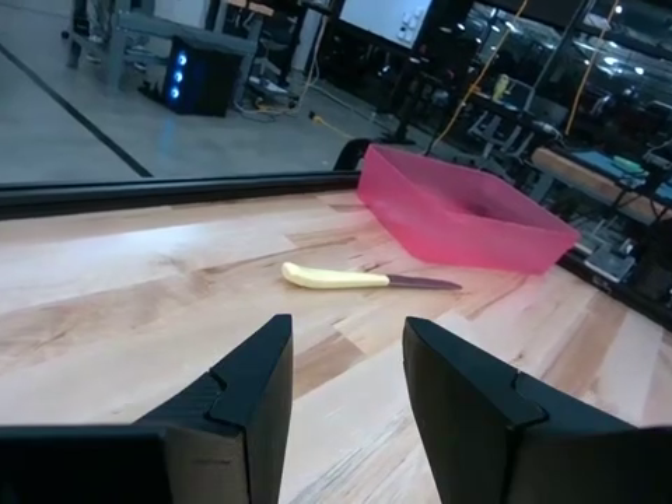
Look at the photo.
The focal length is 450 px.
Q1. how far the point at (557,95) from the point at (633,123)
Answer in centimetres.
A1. They're about 56.5 cm apart.

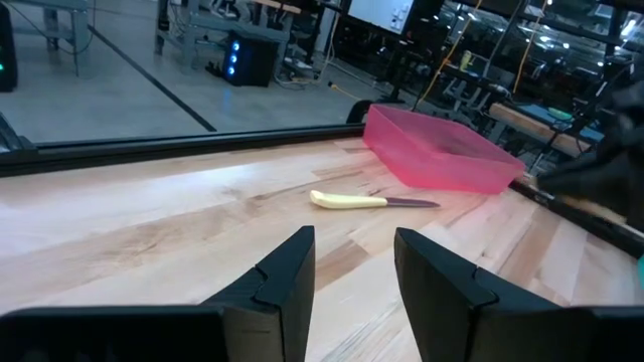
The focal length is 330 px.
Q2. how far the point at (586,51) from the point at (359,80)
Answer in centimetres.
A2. They're about 271.1 cm apart.

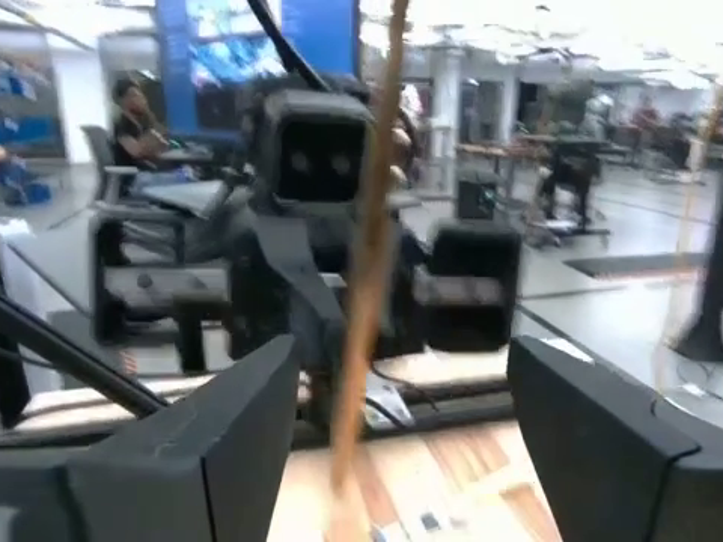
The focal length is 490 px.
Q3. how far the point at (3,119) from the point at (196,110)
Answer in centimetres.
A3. They're about 461.2 cm apart.

